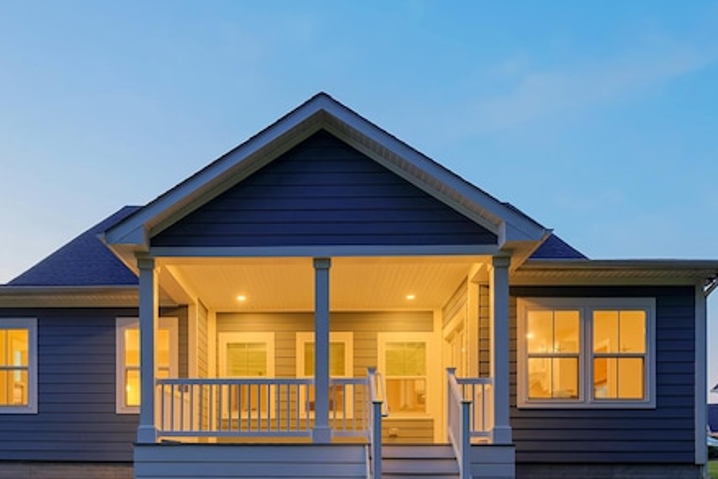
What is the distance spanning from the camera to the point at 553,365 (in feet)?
36.0

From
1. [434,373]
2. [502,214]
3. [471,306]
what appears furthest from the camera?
[434,373]

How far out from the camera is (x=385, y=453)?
30.7 ft

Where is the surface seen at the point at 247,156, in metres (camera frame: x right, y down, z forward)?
(-1.35, -1.01, 8.95)

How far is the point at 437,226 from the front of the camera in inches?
369

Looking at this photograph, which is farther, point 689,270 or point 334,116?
point 689,270

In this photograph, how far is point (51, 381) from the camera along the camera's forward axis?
454 inches

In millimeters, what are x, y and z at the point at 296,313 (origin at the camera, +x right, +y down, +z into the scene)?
(-1153, 1361, 13640)

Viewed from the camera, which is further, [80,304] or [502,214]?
[80,304]

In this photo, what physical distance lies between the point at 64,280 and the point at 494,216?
23.3 ft

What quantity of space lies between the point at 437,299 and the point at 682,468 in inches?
178

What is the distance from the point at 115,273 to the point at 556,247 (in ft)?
24.2

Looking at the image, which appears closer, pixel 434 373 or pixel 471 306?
pixel 471 306

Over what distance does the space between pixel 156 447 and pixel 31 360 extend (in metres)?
3.87

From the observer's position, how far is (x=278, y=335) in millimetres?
13587

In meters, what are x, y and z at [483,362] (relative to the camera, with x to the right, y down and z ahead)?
(1.72, 1.71, 10.41)

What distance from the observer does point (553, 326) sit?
1101 cm

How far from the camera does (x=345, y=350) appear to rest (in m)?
13.7

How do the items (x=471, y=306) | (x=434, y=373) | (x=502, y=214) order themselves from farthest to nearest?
(x=434, y=373) > (x=471, y=306) > (x=502, y=214)

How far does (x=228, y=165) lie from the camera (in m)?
8.92

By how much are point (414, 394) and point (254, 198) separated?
5.88 meters

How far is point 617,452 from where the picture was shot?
1086cm

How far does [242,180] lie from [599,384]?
5958 mm
